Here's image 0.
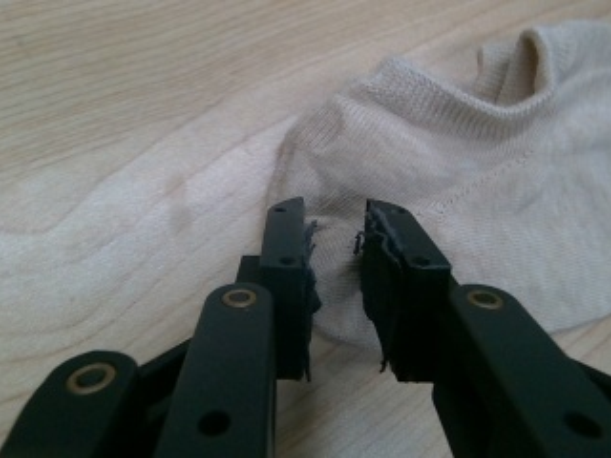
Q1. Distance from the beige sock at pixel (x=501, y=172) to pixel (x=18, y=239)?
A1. 12.7 centimetres.

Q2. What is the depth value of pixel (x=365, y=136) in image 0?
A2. 10.1 centimetres.

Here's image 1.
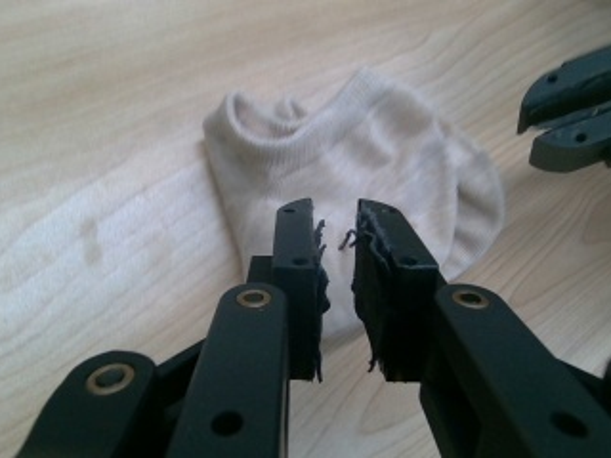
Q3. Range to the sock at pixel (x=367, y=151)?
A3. 17.9 centimetres.

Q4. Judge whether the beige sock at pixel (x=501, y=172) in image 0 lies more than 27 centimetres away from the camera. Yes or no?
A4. No.

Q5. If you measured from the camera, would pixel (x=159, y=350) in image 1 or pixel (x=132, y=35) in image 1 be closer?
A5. Pixel (x=159, y=350) in image 1.

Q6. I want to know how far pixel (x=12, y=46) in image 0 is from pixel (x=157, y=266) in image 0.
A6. 7.2 centimetres.

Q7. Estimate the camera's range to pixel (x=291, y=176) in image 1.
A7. 15.7 centimetres.

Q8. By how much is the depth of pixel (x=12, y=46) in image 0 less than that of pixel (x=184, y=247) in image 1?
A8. 4.2 centimetres.

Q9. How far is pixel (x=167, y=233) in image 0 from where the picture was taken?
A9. 10.7 centimetres.

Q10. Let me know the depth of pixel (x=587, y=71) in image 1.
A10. 13.0 centimetres.

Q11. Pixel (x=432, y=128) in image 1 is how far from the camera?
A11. 18.7 centimetres.

